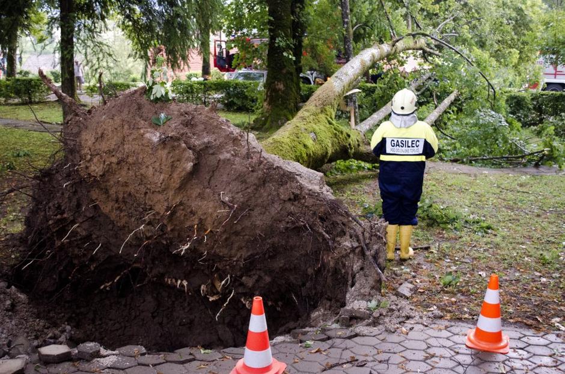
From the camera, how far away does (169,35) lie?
8.68 m

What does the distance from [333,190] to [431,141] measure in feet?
9.86

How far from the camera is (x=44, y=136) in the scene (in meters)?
11.4

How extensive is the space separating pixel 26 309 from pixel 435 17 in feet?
49.0

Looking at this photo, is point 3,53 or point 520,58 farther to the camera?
point 520,58

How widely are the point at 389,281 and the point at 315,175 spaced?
1.26 metres

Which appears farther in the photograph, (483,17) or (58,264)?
(483,17)

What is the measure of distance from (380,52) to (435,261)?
5.79m

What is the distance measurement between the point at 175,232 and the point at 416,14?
1022 centimetres

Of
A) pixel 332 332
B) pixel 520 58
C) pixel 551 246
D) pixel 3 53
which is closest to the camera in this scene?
pixel 332 332

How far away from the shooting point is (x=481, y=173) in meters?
10.1

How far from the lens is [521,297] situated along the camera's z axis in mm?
4406

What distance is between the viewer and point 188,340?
4.21 m

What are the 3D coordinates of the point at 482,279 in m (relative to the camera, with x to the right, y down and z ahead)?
(1.95, 0.90, 4.79)

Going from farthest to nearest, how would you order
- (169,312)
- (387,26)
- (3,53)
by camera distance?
(387,26) → (3,53) → (169,312)

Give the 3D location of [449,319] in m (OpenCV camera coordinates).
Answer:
(1.37, 1.08, 4.02)

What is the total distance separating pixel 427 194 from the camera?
802cm

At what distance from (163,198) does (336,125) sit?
4.15 meters

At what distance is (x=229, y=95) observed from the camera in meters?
20.3

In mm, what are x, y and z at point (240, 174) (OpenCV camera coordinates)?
(-361, -110, 4188)

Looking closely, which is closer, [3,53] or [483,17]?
[3,53]

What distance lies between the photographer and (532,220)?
6.79 meters

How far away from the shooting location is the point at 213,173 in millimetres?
4199
